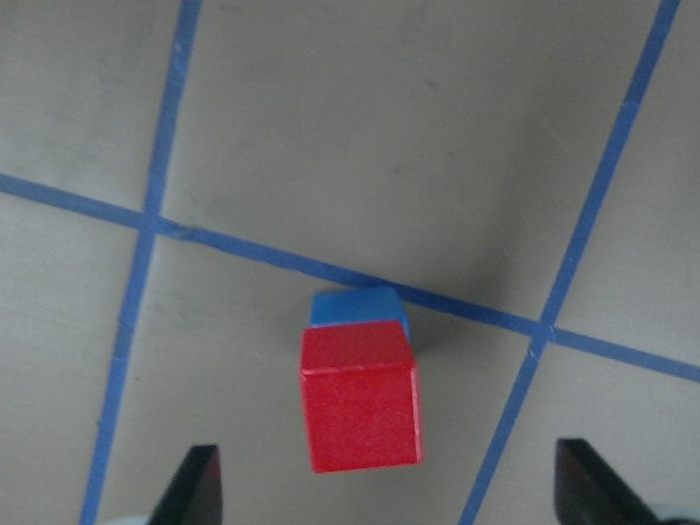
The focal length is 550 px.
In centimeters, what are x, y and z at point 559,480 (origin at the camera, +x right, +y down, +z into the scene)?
(5.4, 5.6, 14.3)

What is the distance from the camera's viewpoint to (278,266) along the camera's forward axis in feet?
1.029

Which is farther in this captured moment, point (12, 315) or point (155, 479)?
point (155, 479)

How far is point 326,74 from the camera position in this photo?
28.8 cm

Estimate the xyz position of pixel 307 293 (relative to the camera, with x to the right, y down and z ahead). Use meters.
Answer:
(-0.025, 0.018, 0.318)

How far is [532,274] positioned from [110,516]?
0.994 ft

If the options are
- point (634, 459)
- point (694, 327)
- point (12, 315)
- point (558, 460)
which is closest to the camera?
point (558, 460)

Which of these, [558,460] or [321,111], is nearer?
[558,460]

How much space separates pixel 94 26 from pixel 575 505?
0.293m

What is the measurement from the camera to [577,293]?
1.070 feet

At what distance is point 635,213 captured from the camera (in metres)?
0.315

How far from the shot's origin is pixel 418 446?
0.773 feet

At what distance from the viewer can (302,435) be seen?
342 mm

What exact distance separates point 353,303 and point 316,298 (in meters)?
0.026

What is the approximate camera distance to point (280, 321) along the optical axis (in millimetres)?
322

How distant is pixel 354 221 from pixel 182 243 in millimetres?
97

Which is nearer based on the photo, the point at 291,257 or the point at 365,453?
the point at 365,453

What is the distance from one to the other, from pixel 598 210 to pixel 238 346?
0.222 m

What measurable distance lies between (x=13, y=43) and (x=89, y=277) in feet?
0.419

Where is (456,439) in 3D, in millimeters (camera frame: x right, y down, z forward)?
(67, 111, 348)

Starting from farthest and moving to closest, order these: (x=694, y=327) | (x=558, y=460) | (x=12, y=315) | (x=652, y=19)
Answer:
(x=694, y=327), (x=12, y=315), (x=652, y=19), (x=558, y=460)

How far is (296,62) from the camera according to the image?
285mm

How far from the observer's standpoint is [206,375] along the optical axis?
32.9 cm
